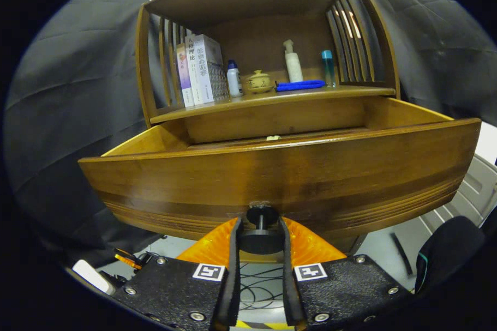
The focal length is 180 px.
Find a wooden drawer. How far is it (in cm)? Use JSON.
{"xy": [282, 176], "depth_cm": 12.8}
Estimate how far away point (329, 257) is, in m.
0.07
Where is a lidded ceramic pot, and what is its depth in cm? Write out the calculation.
Pixel: (259, 82)
Endpoints: (245, 82), (274, 82)
Span in pixels = 274 − 245 = 29 px
Physical span ≈ 8.9 cm
Distance = focal length × physical span ÷ span in pixels = 180 × 8.9 ÷ 29 = 55.2 cm
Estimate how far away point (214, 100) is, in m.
0.50
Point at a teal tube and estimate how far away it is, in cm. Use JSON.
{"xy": [328, 67], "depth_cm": 50.1}
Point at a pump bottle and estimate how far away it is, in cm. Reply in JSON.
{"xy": [293, 62], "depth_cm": 51.3}
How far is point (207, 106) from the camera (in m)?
0.36
